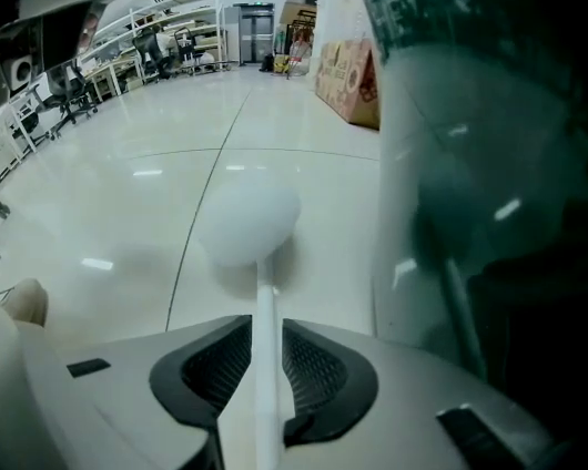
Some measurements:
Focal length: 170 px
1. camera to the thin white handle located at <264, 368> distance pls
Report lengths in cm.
About 12.6 cm from the camera.
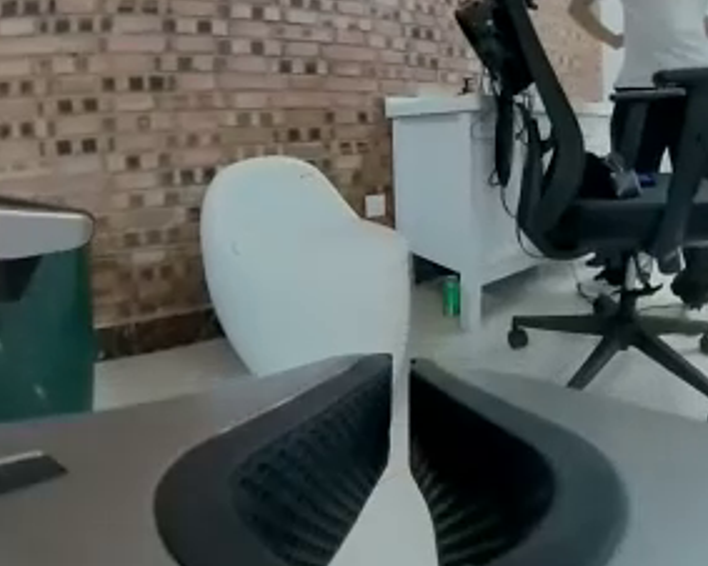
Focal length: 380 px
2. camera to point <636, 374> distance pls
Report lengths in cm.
About 93.8 cm from the camera.
